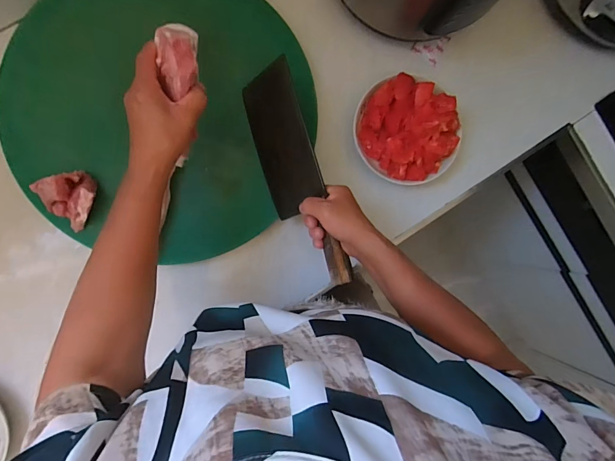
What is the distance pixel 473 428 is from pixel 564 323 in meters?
1.144

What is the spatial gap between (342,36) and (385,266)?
1.317 ft

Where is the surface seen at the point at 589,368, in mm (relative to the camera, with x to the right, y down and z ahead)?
(849, 415, 1115)

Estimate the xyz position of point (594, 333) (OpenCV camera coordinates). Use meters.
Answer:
(0.782, 0.279, 1.007)

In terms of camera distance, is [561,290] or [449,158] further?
[561,290]

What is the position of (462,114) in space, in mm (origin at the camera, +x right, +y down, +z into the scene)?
(298, -224, 712)

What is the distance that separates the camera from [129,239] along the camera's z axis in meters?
0.361

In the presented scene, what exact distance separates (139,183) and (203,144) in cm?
19.7

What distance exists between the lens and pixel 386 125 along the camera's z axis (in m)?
0.579

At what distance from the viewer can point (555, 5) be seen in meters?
0.604

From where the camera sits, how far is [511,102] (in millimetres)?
685

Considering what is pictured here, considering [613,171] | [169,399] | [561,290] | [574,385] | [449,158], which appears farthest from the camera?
[561,290]

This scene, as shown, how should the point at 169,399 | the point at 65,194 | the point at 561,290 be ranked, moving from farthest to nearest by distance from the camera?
1. the point at 561,290
2. the point at 65,194
3. the point at 169,399

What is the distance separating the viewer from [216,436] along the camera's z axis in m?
0.208

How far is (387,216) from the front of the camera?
24.73 inches

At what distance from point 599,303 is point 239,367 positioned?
1000 mm

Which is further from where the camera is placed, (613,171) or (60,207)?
(613,171)

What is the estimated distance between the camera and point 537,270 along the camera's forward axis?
43.01 inches

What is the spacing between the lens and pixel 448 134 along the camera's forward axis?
22.54 inches

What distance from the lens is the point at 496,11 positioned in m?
0.639

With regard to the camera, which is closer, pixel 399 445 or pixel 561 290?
pixel 399 445

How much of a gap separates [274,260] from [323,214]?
191mm

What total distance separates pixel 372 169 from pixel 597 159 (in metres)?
0.415
